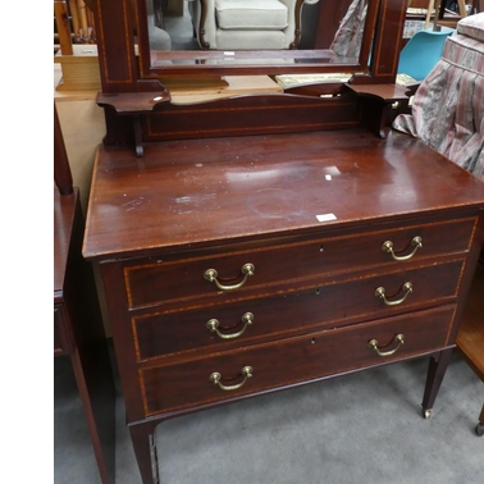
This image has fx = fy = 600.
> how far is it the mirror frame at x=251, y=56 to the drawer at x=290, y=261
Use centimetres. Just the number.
61
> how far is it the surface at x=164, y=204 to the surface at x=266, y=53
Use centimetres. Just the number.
56
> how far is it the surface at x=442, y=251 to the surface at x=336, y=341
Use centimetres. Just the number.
37
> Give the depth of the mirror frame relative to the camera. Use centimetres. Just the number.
170
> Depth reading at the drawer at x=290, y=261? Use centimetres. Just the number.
143
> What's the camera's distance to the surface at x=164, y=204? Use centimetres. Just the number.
141
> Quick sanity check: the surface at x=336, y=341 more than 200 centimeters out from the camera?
no
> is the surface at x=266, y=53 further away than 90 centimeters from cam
yes
